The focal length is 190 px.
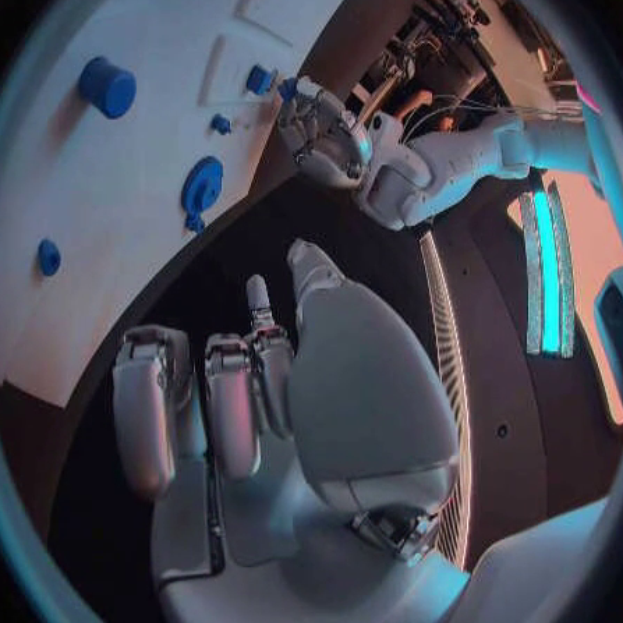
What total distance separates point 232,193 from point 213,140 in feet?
0.423

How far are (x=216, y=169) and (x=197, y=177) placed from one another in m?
0.029

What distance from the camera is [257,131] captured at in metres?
0.220

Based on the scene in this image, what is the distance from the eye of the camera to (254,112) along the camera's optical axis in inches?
7.05

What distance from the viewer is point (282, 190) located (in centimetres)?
55.9

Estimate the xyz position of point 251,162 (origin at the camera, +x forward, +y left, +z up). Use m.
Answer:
(0.272, 0.100, 0.202)

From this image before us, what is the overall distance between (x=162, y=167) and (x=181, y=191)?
4.6cm

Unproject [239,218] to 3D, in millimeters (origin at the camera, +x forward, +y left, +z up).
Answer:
(410, 172, 179)

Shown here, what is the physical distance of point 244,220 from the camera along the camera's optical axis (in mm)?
419

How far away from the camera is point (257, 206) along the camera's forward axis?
18.14 inches

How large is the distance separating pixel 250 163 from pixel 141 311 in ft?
0.832

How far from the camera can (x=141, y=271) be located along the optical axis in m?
0.158

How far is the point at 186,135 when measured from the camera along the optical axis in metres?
0.117

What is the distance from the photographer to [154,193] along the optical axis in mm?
121

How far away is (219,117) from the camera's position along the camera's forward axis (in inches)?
5.26

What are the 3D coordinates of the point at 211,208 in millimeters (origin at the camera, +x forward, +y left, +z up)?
(245, 151, 125)
